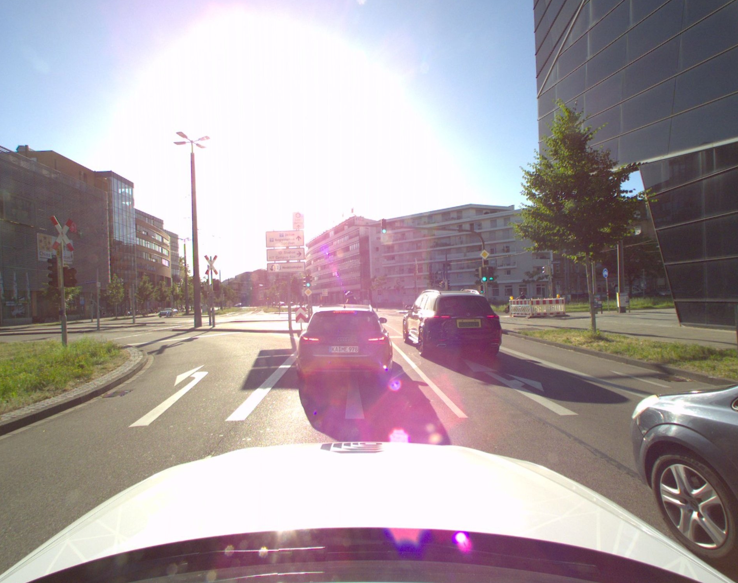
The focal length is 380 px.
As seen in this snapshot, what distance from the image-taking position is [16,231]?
4887cm

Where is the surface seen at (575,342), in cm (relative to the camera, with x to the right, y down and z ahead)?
(605, 149, 1148)

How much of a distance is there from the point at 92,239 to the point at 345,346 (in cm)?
7898

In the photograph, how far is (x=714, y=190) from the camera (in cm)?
1308

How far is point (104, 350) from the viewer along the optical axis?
34.4ft

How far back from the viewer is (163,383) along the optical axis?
7288 millimetres

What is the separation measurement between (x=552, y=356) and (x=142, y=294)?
7331cm

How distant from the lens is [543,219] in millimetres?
12242

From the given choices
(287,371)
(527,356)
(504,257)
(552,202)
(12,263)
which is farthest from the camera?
(504,257)

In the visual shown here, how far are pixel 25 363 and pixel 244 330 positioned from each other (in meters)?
10.8

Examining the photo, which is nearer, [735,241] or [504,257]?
[735,241]

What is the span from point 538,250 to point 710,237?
5.51 m

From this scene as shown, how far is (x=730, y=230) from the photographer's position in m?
12.4

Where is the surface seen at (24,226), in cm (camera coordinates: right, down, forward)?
(-4862, -907, 5037)

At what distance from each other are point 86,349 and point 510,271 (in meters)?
79.6

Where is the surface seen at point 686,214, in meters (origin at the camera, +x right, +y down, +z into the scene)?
(11.05, -2.65, 13.98)

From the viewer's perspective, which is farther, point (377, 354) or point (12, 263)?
point (12, 263)

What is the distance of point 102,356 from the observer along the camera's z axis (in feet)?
32.1

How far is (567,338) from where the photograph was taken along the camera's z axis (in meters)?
12.5

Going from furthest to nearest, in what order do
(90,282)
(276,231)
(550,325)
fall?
(90,282) → (276,231) → (550,325)

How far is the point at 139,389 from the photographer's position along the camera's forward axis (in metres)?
6.93

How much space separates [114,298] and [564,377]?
65.8 meters

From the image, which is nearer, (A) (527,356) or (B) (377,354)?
(B) (377,354)
